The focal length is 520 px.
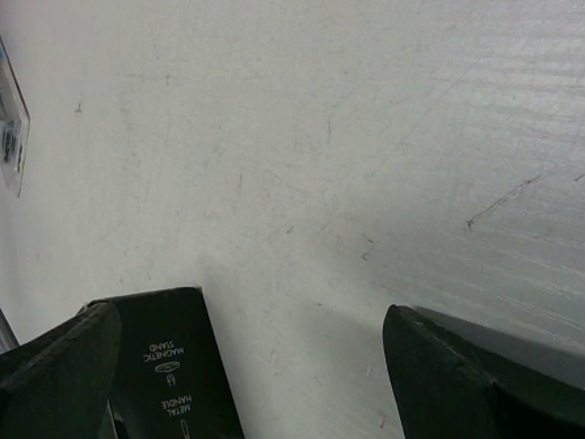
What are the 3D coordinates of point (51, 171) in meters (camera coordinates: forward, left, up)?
(0.420, 0.202, 0.041)

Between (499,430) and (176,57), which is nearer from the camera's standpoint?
(499,430)

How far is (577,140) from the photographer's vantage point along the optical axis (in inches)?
4.45

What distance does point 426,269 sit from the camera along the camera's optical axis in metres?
0.143

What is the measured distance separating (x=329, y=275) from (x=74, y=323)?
83mm

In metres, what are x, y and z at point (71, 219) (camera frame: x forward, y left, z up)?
(0.386, 0.170, 0.000)

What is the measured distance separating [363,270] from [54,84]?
1.127 ft

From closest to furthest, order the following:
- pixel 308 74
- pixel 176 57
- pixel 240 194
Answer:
pixel 308 74
pixel 240 194
pixel 176 57

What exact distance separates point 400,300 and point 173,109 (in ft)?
0.505

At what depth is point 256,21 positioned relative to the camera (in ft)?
0.641

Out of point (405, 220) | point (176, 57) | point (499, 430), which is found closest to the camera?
point (499, 430)

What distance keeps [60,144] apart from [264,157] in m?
0.265

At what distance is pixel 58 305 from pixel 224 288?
0.901 ft

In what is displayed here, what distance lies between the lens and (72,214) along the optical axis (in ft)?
1.253

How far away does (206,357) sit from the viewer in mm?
222

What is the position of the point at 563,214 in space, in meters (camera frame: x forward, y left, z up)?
(0.116, -0.058, 0.001)

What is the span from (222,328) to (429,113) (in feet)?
0.434

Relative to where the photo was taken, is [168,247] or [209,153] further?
[168,247]

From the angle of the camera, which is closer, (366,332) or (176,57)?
(366,332)

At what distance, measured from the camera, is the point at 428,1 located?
139 millimetres

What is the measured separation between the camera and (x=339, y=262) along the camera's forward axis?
0.168 metres

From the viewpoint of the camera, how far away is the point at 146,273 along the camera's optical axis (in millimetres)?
283

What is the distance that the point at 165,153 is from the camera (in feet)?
0.848
